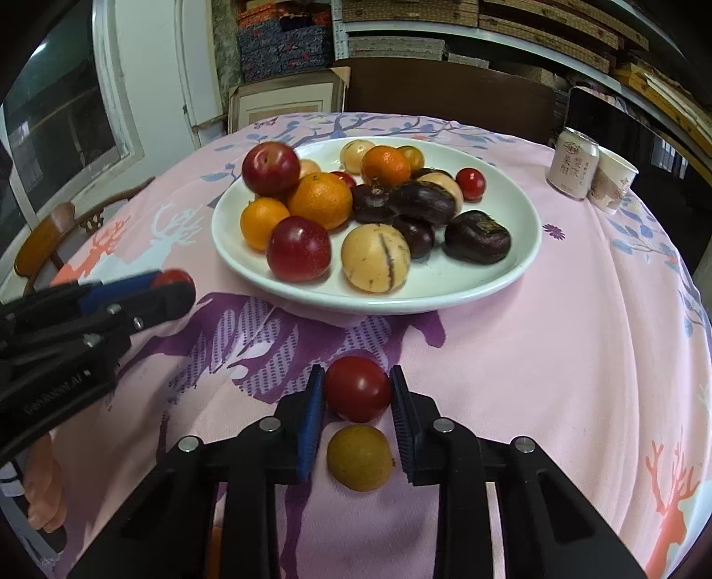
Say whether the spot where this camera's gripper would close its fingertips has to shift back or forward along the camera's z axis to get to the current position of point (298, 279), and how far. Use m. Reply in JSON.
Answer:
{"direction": "forward", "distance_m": 0.024}

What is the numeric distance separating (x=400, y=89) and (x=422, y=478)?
45.76 inches

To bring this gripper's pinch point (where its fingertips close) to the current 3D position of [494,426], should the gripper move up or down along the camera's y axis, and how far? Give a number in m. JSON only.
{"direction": "down", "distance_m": 0.024}

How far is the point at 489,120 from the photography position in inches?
30.30

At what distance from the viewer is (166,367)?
0.463ft

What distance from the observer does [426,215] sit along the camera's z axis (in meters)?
0.152

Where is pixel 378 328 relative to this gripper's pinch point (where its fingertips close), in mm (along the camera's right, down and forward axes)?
(10, -23, 25)

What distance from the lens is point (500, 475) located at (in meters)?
0.065

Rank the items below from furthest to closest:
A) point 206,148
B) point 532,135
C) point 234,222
point 532,135 > point 206,148 > point 234,222

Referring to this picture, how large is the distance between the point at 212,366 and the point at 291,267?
75 mm

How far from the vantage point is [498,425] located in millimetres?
114

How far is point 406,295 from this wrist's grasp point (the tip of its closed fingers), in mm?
56

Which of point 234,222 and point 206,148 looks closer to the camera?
point 234,222

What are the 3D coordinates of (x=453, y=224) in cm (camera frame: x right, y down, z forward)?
(6.2, -5.2, 16.6)

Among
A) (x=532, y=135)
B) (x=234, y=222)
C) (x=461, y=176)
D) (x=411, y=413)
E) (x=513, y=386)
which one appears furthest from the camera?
(x=532, y=135)

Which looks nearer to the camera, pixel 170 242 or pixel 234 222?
pixel 234 222

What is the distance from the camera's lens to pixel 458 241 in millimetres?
164

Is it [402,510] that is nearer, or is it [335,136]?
[402,510]

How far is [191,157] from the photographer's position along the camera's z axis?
37.6 centimetres

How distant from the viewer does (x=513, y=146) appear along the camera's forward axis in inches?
14.26

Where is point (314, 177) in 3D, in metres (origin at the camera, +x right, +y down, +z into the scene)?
(-0.031, -0.089, 0.176)

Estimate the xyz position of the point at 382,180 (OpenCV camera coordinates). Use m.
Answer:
(0.020, -0.102, 0.209)

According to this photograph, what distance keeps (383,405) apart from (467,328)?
74mm

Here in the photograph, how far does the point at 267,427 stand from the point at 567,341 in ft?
0.577

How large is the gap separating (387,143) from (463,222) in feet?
0.569

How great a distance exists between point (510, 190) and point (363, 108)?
0.997 metres

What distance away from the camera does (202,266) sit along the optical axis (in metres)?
0.197
